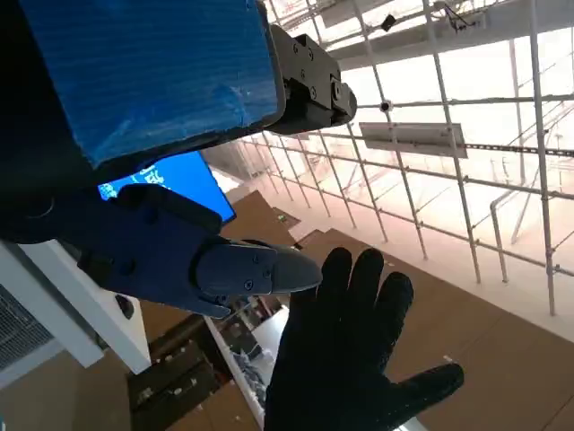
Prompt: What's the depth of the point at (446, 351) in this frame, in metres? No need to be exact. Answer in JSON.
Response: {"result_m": 1.94}

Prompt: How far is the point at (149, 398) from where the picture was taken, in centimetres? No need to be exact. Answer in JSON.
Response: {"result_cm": 258}

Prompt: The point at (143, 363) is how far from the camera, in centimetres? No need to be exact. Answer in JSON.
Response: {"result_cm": 101}

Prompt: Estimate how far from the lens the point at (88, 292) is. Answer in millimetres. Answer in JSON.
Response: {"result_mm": 921}

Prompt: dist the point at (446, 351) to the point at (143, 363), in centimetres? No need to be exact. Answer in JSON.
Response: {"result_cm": 163}

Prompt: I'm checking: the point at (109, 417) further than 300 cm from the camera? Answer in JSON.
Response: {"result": false}

